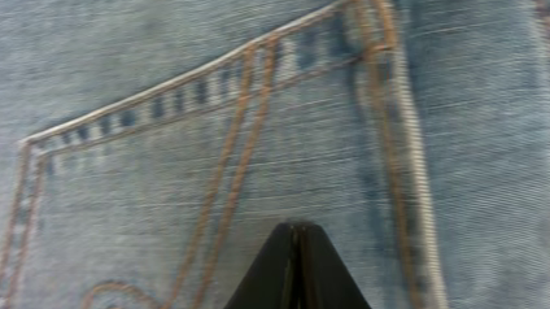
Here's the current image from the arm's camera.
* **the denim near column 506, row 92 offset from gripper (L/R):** Right: 5.0 centimetres.
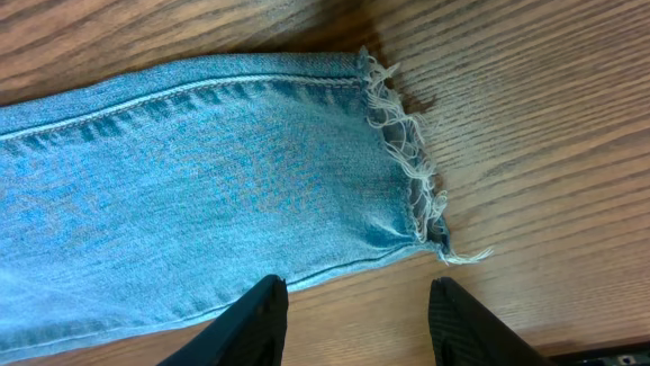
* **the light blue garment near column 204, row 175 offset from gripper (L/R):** Left: 6.9 centimetres.
